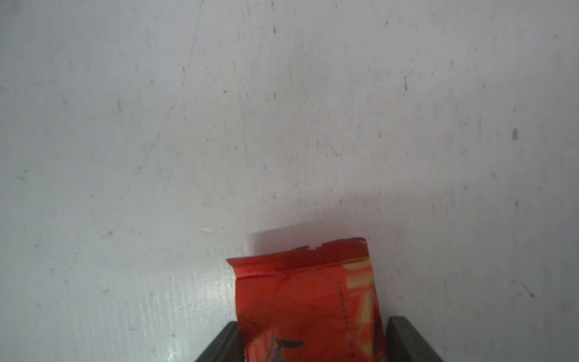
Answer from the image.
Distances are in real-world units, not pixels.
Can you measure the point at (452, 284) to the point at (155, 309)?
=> About 13.5 centimeters
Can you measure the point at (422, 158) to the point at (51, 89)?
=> About 17.4 centimeters
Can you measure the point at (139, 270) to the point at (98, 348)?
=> About 4.7 centimeters
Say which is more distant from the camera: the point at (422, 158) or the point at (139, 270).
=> The point at (139, 270)
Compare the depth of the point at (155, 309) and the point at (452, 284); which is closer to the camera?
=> The point at (452, 284)
